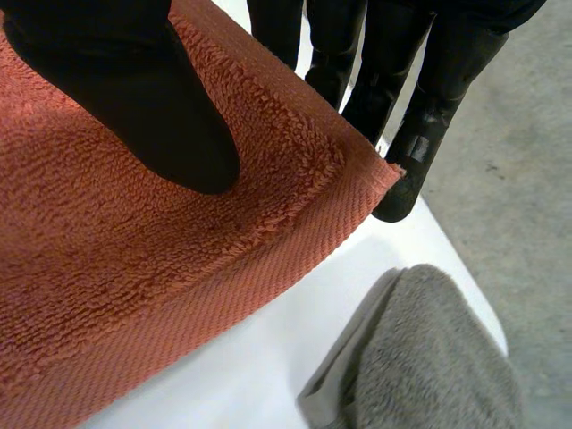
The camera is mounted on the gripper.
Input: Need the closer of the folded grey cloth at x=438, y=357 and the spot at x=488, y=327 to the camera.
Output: It's the folded grey cloth at x=438, y=357.
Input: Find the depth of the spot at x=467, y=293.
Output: About 49.8 centimetres from the camera.
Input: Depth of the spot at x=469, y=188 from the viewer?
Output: 52.1 centimetres, roughly.
